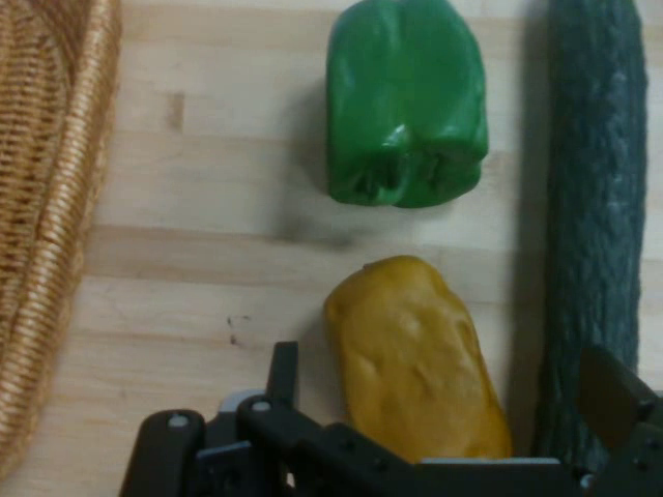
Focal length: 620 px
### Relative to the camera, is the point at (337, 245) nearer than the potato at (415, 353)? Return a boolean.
False

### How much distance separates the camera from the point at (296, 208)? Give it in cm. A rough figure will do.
Its depth is about 28 centimetres.

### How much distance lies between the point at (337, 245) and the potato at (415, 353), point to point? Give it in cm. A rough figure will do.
Around 8 centimetres.

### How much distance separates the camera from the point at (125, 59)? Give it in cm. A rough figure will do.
31 centimetres.

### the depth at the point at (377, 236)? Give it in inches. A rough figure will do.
Roughly 11 inches.

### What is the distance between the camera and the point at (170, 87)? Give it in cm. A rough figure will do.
It's 30 centimetres away.

